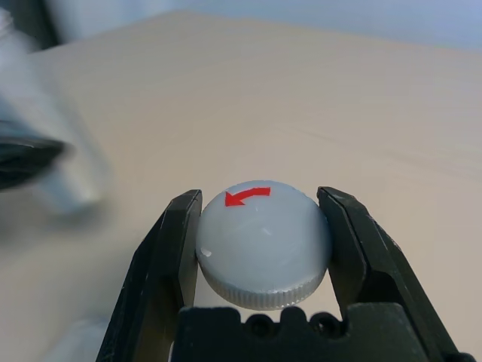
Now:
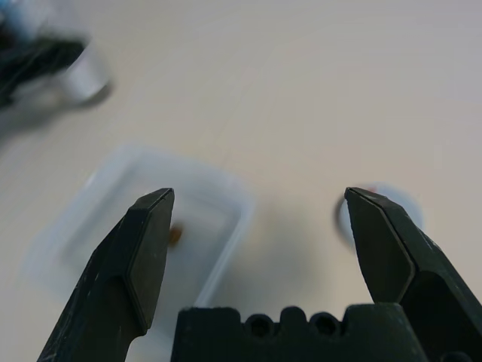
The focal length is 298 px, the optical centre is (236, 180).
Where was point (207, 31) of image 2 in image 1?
[191, 166]
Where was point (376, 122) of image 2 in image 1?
hidden
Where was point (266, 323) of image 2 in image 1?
on the gripper
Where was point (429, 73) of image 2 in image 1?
hidden
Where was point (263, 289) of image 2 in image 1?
out of view
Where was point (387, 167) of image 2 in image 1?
out of view
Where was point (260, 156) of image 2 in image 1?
hidden
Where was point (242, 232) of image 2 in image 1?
out of view
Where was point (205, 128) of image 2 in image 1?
hidden
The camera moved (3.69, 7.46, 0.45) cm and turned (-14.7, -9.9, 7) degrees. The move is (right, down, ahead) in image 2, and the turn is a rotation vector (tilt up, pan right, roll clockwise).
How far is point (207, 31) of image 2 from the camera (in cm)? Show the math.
Same point in image 1: (191, 166)
Lens distortion: small
With the camera's turn undone = (191, 166) rotated by (14.7, 9.9, -7) degrees = (236, 90)
Parallax in y = 90 - 31 = 59 px
Pixels from centre = 90 - 180 = -90 px
Depth = (focal length * move down - pixels from centre * move ahead) / parallax = (298 * 7.46 - (-90) * 0.45) / 59 = (2223.08 - (-40.5)) / 59 = 2263.58 / 59 = 38.4 cm
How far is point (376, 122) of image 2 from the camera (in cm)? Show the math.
Same point in image 1: hidden, so can't triangulate
Estimated depth: about 23.5 cm
